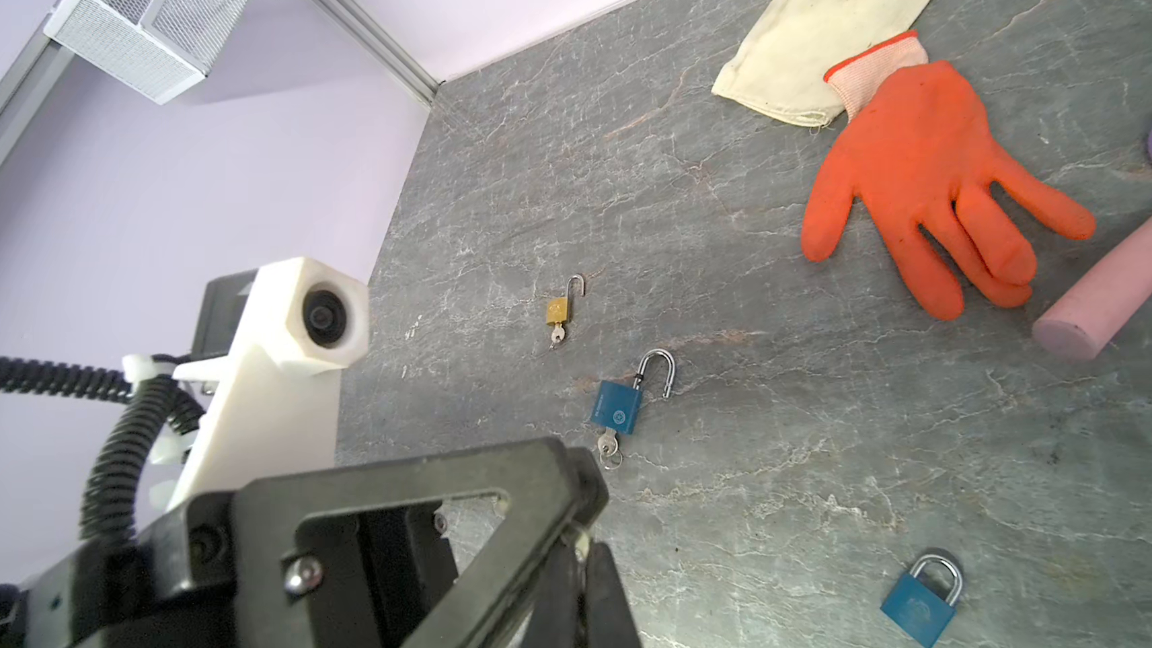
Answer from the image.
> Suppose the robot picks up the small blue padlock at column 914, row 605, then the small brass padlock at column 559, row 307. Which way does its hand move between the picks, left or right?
left
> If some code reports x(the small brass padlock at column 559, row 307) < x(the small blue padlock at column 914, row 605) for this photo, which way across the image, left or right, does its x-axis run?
right
